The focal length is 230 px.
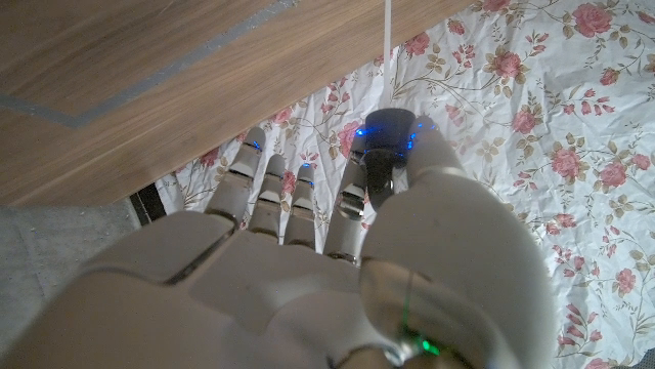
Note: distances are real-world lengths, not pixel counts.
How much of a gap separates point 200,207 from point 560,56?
89.1cm

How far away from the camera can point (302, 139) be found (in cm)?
55.6

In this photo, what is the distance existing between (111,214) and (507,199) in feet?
3.026

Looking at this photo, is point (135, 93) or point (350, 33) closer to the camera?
point (135, 93)

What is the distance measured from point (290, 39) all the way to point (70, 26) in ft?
0.800

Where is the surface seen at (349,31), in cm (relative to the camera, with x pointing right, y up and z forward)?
(3.3, 27.1, 41.7)

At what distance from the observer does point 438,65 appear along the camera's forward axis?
542mm

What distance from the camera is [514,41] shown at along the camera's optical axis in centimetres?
52.3

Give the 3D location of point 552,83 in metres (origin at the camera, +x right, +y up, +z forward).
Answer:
(0.488, 0.223, 0.507)

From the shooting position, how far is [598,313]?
1.577 ft

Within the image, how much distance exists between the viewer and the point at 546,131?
19.81 inches

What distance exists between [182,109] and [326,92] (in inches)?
12.27

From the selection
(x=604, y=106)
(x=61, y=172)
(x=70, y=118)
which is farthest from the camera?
(x=604, y=106)

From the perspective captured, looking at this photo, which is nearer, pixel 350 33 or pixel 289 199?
pixel 350 33

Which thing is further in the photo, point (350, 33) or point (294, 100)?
point (294, 100)

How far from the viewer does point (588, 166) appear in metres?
0.490

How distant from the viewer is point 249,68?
0.370 metres

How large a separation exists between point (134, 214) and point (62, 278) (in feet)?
0.665

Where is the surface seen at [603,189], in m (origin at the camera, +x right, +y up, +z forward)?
(0.580, 0.007, 0.489)

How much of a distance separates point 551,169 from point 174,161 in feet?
2.718

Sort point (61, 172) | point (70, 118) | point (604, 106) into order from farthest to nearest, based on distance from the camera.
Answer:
point (604, 106) > point (61, 172) > point (70, 118)

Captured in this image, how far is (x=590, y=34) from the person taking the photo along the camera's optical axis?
50.2cm

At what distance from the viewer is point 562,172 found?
49.5cm
